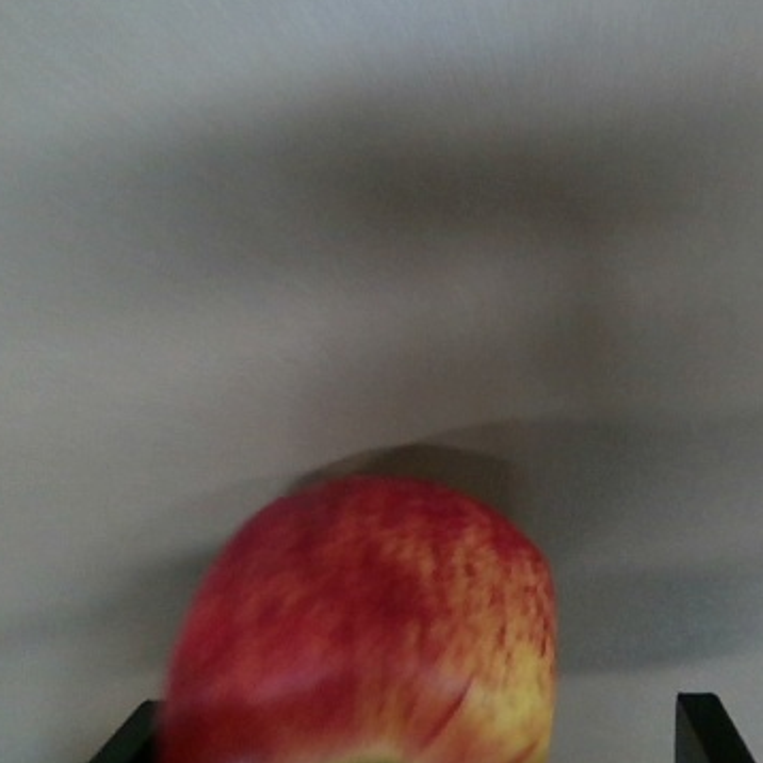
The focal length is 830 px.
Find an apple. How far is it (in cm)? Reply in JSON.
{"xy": [367, 680], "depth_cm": 11.8}
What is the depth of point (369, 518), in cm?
13.8
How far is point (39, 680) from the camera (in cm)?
19.2
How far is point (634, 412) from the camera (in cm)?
16.6
